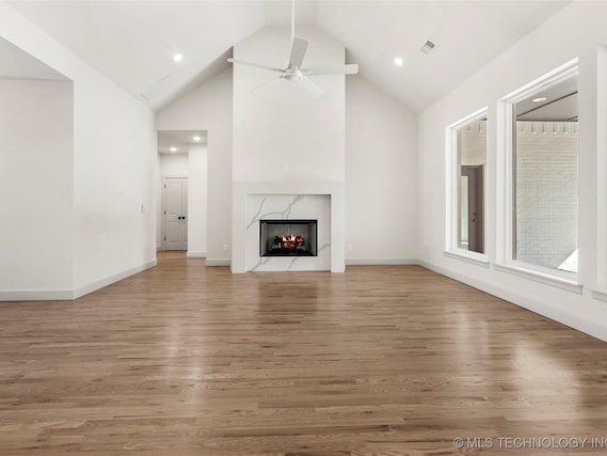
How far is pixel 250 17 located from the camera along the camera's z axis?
19.1 ft

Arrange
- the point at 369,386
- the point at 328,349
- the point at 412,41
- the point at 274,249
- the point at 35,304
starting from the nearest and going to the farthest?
the point at 369,386, the point at 328,349, the point at 35,304, the point at 412,41, the point at 274,249

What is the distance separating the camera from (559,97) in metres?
3.70

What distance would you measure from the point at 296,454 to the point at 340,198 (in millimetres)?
5138

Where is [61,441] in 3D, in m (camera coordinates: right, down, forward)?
(-0.97, 0.85, 1.50)

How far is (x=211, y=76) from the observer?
7092mm

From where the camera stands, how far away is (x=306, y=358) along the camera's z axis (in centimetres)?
238

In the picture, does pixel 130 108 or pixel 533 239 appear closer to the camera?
pixel 533 239

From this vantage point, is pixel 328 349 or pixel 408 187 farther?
pixel 408 187

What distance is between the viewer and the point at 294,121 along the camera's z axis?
6318 millimetres

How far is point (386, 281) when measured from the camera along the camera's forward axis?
17.4ft

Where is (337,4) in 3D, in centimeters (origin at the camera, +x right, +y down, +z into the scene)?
(50, -325, 545)

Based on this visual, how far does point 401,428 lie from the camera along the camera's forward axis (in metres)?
1.57

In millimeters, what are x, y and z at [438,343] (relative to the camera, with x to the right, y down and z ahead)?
(971, 825, 2668)

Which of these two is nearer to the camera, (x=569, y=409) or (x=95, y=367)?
(x=569, y=409)

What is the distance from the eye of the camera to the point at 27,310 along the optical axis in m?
3.68

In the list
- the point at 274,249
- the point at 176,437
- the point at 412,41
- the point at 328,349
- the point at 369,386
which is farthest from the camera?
the point at 274,249

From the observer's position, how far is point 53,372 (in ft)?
7.17

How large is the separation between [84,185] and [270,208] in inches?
112

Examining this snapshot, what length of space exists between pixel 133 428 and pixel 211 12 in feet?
16.8

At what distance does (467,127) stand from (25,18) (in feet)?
17.7

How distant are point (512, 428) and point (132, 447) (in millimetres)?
1547

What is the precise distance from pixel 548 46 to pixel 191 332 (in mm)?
3989
